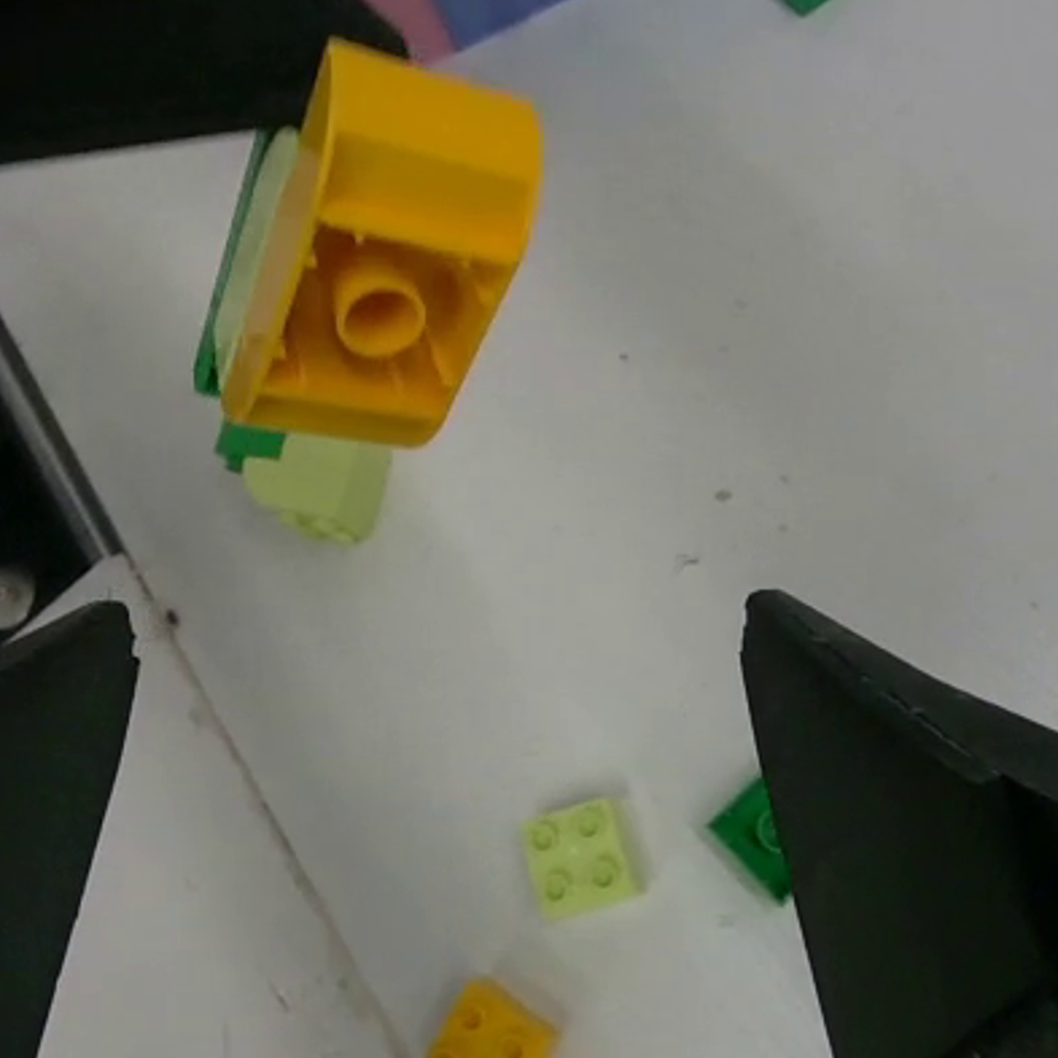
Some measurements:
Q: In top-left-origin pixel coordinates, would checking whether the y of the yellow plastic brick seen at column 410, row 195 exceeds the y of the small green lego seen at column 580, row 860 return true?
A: no
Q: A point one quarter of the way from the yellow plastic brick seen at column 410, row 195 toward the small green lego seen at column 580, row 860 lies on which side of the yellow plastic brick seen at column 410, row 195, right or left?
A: right
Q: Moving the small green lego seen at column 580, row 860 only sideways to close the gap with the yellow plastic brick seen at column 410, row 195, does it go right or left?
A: left
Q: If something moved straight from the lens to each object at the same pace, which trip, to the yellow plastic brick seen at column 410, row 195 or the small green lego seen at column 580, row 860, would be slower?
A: the small green lego
